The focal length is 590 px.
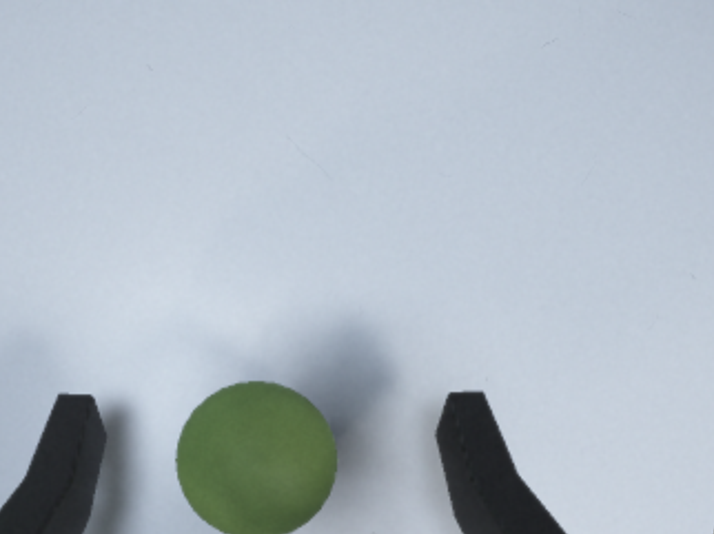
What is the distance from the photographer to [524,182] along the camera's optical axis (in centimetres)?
19.3

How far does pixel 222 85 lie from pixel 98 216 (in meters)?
0.059

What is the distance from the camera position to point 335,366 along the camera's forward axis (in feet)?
0.545

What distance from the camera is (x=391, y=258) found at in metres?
0.177

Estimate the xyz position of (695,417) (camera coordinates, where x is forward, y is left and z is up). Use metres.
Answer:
(0.184, -0.124, -0.052)

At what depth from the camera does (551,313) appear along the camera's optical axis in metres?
0.182

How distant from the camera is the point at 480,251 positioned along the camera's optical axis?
183 millimetres

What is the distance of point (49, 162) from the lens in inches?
6.53

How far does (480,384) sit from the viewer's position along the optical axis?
17.2 centimetres

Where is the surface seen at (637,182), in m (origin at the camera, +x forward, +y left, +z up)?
(0.203, -0.106, 0.032)

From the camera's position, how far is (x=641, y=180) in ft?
0.667
